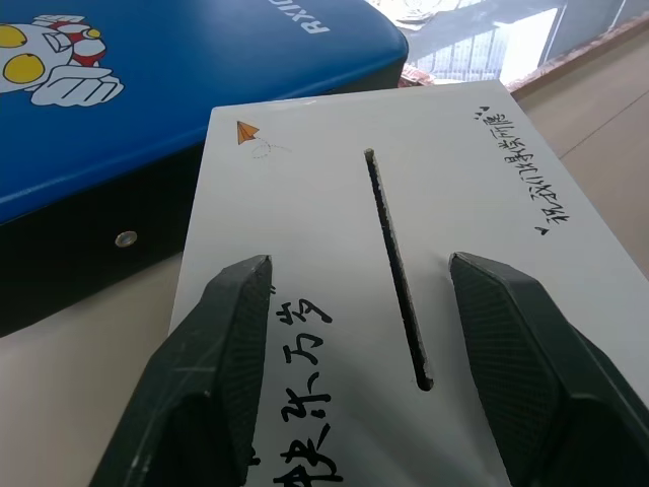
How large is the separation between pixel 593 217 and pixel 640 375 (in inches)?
1.86

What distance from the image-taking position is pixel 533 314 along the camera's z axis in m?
0.069

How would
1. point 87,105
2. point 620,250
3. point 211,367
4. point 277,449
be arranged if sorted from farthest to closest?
point 87,105 → point 620,250 → point 277,449 → point 211,367

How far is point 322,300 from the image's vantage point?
0.105m

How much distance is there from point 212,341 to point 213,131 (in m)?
0.106

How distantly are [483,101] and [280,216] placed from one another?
0.305 ft

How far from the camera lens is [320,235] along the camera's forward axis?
4.68 inches

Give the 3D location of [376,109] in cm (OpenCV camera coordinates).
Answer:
(2.0, -5.3, 15.7)

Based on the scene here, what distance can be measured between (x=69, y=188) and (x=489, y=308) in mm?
158

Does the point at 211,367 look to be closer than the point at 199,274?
Yes

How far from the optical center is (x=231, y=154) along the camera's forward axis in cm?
14.1

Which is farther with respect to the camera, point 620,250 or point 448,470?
point 620,250

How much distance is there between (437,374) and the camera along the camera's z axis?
92 millimetres

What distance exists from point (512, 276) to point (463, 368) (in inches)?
1.01

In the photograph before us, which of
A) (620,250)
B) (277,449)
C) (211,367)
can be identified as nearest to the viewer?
(211,367)

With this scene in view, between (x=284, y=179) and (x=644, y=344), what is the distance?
0.356 feet

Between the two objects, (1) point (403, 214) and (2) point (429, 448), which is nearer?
(2) point (429, 448)

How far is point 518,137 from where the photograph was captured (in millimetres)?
137

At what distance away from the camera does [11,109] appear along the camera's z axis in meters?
0.163

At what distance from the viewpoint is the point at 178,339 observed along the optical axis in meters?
0.066

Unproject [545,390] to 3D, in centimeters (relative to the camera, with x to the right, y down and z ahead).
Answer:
(3.4, 2.3, 6.1)

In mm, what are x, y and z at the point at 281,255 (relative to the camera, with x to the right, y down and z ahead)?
(-13, 3, 114)

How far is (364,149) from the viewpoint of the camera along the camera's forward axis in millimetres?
143
